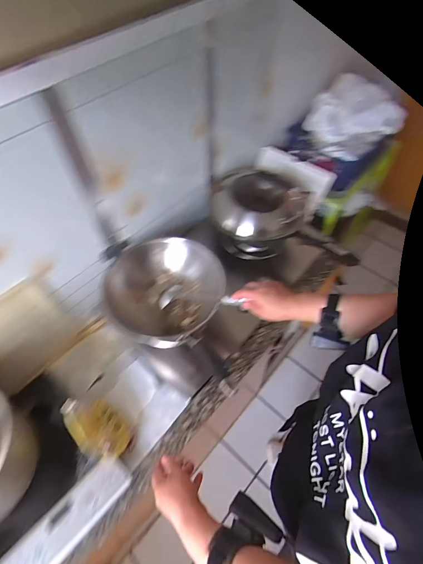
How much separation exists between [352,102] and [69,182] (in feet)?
2.92

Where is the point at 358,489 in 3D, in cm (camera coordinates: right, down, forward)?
(12.5, 17.7, 26.6)

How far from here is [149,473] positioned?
2.338ft

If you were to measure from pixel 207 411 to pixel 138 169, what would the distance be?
2.065ft

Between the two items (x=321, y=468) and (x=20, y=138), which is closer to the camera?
(x=321, y=468)

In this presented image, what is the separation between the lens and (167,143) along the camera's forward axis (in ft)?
2.52

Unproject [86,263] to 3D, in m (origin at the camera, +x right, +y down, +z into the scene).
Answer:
(-0.307, -0.046, 0.768)

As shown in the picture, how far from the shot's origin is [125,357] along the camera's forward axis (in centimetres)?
85.1

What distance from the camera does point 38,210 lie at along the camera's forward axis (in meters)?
0.61

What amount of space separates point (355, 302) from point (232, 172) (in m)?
0.57

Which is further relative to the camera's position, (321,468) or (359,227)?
(359,227)

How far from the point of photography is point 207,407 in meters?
0.80

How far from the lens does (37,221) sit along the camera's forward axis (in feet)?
2.04

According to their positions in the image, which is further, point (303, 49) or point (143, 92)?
point (303, 49)

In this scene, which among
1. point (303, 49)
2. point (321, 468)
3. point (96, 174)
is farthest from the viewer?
point (303, 49)

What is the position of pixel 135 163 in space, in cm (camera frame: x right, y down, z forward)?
(-18.1, -28.4, 74.6)

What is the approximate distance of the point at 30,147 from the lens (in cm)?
53.3

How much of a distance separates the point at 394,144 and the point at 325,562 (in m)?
1.18

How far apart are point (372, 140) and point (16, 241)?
0.99 meters

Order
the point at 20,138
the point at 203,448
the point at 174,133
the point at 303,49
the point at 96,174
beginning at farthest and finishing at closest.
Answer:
1. the point at 203,448
2. the point at 303,49
3. the point at 174,133
4. the point at 96,174
5. the point at 20,138

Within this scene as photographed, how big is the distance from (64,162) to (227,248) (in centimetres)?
50.4

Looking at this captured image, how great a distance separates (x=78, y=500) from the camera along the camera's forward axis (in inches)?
25.42

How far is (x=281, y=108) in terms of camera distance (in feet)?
3.56
